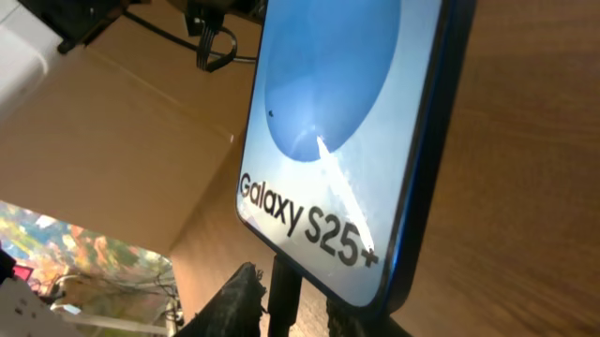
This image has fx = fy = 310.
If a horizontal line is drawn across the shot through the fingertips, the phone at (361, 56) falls above it.
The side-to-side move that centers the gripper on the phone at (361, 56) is 0.014 m to the right.
